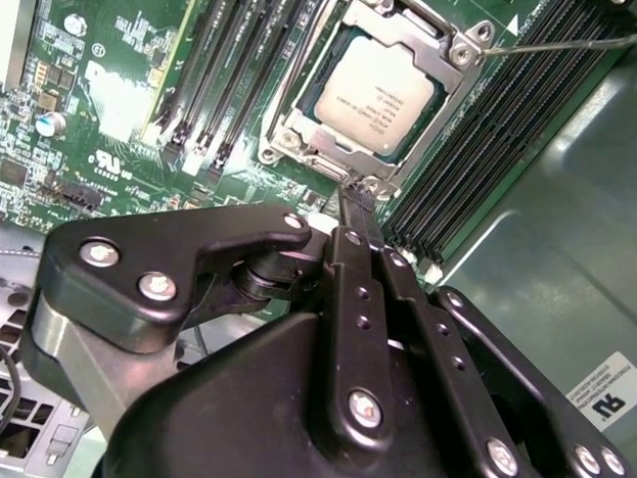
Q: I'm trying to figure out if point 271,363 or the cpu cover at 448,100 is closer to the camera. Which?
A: point 271,363
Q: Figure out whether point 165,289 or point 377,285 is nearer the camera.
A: point 165,289
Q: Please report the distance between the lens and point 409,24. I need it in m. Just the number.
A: 0.163
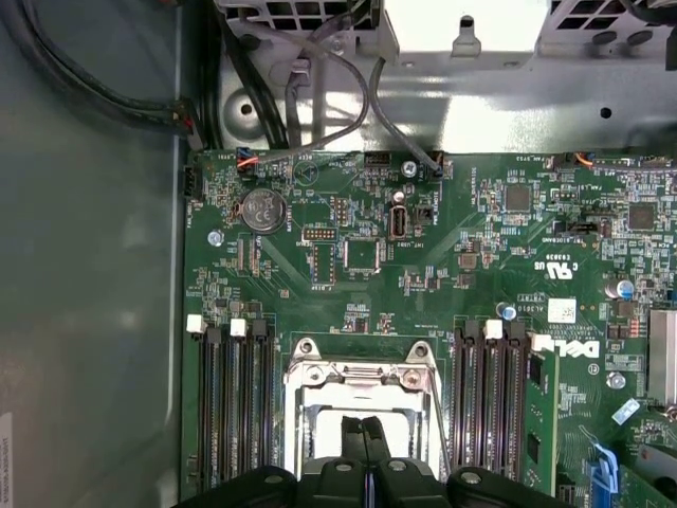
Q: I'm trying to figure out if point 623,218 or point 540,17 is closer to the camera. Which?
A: point 540,17
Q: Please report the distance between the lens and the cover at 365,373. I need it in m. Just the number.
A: 0.198
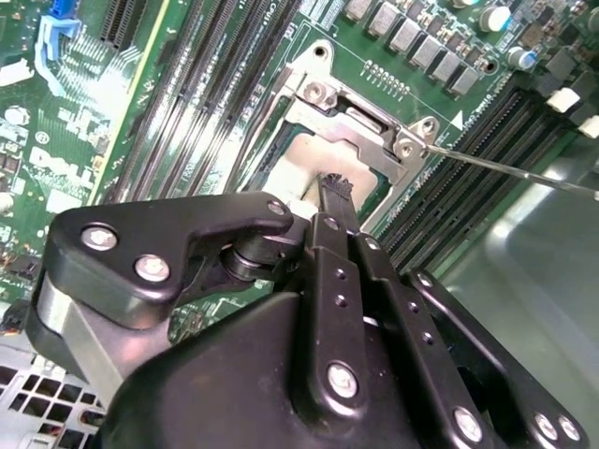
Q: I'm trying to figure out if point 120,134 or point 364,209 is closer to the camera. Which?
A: point 120,134
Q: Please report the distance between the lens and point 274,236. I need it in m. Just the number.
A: 0.111
